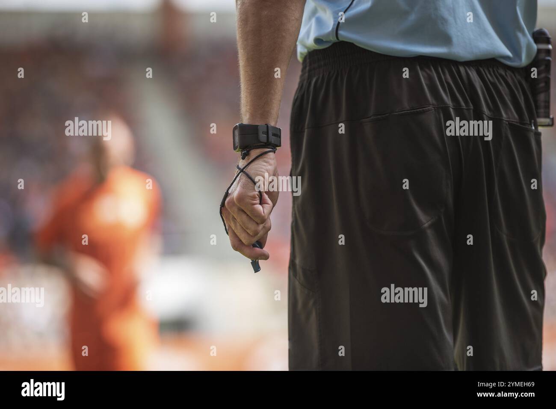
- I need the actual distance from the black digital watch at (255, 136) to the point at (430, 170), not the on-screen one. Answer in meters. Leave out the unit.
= 0.29
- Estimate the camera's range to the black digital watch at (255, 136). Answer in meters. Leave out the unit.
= 1.31
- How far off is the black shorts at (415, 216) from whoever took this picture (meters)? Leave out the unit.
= 1.24
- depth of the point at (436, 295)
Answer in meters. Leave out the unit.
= 1.23
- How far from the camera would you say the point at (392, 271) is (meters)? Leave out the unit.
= 1.24
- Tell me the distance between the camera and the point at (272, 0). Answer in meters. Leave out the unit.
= 1.29
